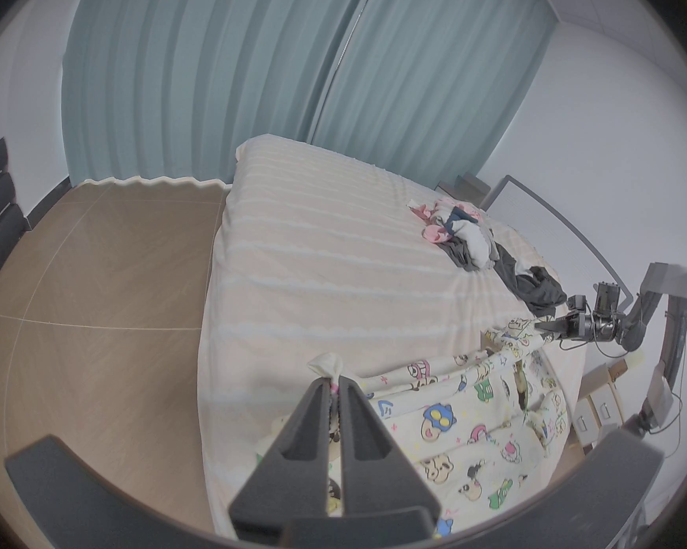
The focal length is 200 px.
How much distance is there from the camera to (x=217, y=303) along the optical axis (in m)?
0.251

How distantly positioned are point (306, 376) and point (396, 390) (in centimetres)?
9.5

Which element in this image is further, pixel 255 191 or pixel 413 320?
pixel 255 191

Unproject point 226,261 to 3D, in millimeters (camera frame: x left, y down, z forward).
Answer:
(185, -20, 293)

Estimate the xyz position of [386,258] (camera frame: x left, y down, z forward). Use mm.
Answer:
(-91, -33, 430)

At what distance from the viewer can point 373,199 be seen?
667 mm

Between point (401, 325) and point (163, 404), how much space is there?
0.627 metres

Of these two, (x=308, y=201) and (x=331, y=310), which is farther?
(x=308, y=201)

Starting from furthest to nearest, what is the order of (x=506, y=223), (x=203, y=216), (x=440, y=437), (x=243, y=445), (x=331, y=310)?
(x=506, y=223), (x=203, y=216), (x=331, y=310), (x=440, y=437), (x=243, y=445)

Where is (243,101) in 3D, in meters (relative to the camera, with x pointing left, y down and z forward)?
(0.548, -0.977, 0.856)

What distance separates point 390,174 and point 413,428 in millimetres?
1223

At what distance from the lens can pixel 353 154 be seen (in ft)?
4.342

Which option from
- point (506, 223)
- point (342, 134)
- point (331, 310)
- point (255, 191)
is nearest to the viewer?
point (331, 310)

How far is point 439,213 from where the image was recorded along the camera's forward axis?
0.676 meters

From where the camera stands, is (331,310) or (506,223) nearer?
(331,310)

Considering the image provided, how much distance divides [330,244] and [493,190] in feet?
6.757

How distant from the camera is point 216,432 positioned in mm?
150

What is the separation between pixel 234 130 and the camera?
96.1 centimetres

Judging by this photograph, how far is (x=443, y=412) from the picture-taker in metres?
0.200

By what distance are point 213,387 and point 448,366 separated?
0.283m

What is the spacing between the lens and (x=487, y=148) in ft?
5.158

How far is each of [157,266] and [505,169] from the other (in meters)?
2.619

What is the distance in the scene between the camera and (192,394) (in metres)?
0.423
